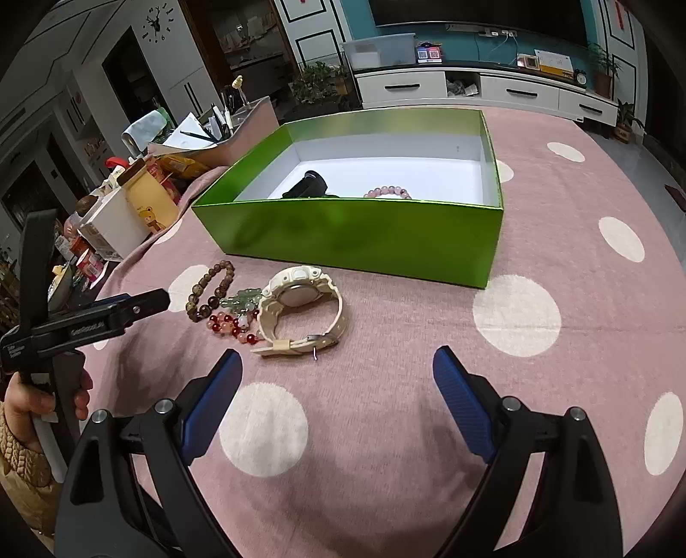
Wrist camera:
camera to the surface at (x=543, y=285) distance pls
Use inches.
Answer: Somewhere near 6.4in.
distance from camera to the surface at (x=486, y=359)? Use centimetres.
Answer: 14.5cm, roughly.
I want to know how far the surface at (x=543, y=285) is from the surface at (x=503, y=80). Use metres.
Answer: approx 1.810m
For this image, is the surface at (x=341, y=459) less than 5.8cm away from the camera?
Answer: no
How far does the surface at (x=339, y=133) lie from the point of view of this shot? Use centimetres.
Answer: Approximately 32.5cm.
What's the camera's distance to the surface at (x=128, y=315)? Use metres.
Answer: Close to 0.137m.
